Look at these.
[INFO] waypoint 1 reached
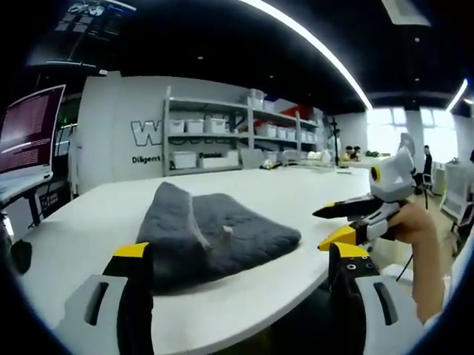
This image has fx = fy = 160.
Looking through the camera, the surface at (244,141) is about 343 centimetres away.
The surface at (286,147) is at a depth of 411 centimetres.
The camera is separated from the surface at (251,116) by 273 centimetres.
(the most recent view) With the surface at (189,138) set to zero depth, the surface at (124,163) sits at -65 centimetres.
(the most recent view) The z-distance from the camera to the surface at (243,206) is 38 centimetres.
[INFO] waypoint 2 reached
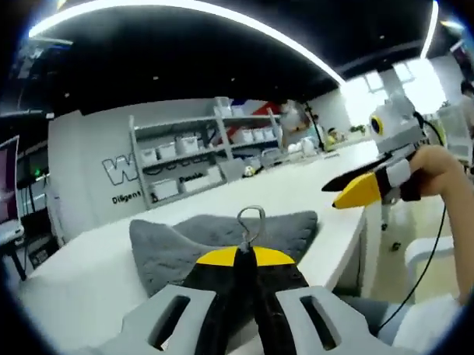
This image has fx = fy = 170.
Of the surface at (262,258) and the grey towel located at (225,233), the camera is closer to the surface at (262,258).
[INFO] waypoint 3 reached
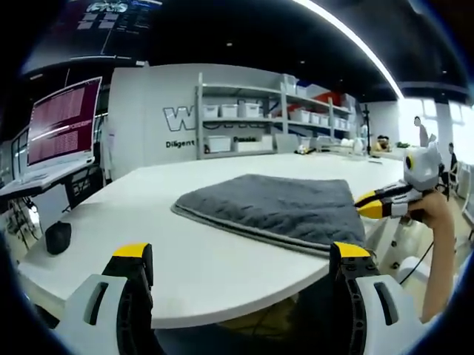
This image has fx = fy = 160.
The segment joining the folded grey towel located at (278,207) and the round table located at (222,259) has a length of 14 centimetres.
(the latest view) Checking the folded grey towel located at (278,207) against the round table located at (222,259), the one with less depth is the round table.
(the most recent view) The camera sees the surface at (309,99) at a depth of 285 centimetres.
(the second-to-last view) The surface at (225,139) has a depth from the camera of 279 centimetres.
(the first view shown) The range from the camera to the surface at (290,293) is 12 centimetres.
